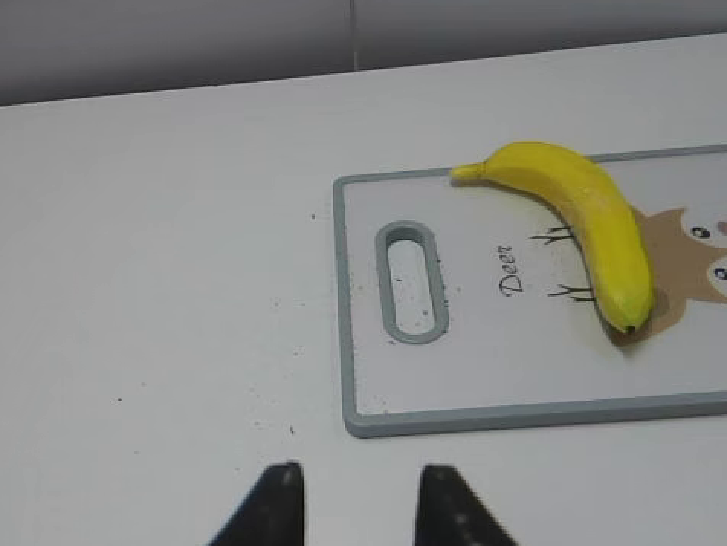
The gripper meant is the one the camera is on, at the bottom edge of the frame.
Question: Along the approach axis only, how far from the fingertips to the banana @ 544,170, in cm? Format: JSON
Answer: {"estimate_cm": 40.3}

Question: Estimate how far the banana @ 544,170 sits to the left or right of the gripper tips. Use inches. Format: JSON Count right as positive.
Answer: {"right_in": 5.0}

